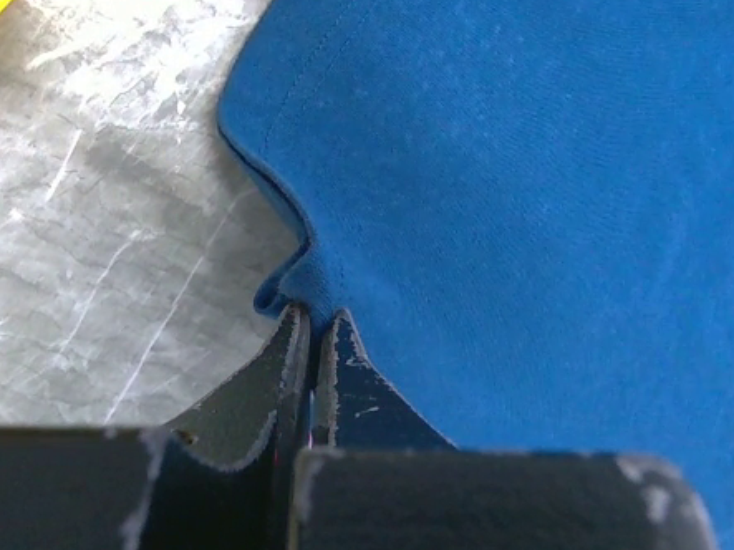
1. Depth estimate for the spot at [14, 197], please.
A) 6.5 inches B) 10.6 inches
A
2. depth of the spot at [598, 365] relative to the spot at [272, 86], how much more
A) 3.3 inches B) 4.7 inches
B
3. 20 inches: is the spot at [367, 262] farther than that from the camera?
A) Yes B) No
B
